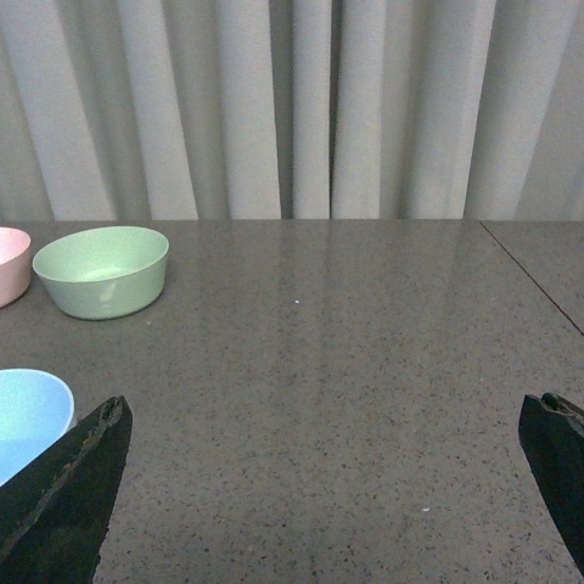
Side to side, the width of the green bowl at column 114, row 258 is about 0.101 m.
